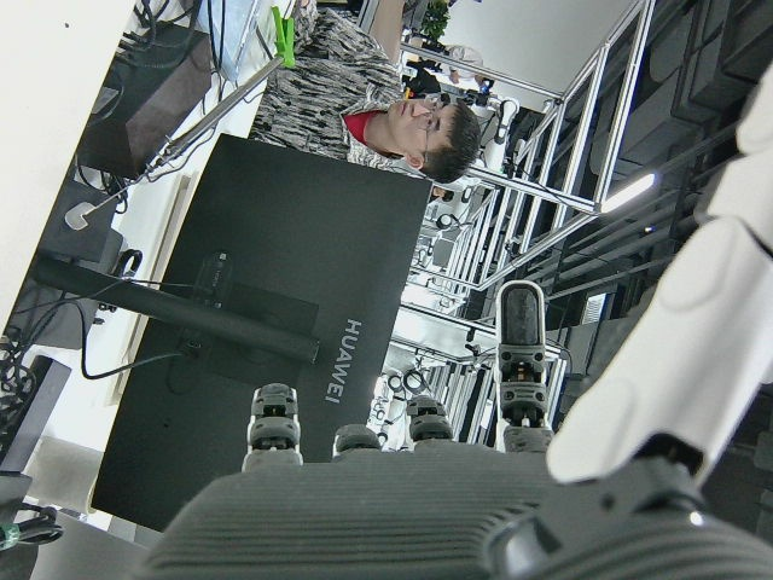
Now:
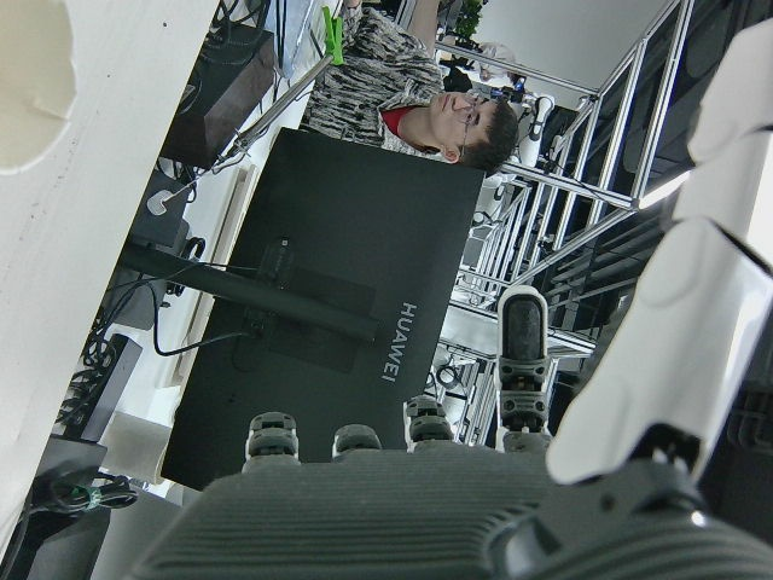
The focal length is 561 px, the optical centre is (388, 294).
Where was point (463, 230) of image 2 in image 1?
[413, 242]
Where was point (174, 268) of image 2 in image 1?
[99, 286]
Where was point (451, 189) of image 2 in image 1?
[398, 199]
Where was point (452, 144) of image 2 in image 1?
[415, 150]
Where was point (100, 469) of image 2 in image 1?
[26, 500]
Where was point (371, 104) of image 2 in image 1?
[332, 110]
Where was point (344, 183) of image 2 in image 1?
[287, 192]
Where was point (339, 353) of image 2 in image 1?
[281, 373]
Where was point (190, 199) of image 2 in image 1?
[120, 210]
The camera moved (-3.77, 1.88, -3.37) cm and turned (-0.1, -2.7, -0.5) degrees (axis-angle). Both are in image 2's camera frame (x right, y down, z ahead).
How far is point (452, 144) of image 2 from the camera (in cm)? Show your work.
Same point in image 1: (415, 150)
Lens distortion: small
Without the rotation = (415, 150) rotated by (0.1, 2.7, 0.5) degrees = (443, 149)
Parallax in x = 443 - 452 = -9 px, too small to triangulate
Depth by eye: about 148.8 cm
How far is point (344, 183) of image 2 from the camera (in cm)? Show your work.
Same point in image 1: (287, 192)
Lens distortion: small
Without the rotation = (287, 192) rotated by (0.1, 2.7, 0.5) degrees = (315, 191)
Parallax in x = 315 - 344 = -29 px
Pixels from centre = 315 - 388 = -73 px
Depth = (focal length * move right - pixels from centre * move ahead) / parallax = (561 * (-3.77) - (-73) * (-3.37)) / (-29) = (-2114.97 - 246.01) / (-29) = -2360.98 / (-29) = 81.4 cm
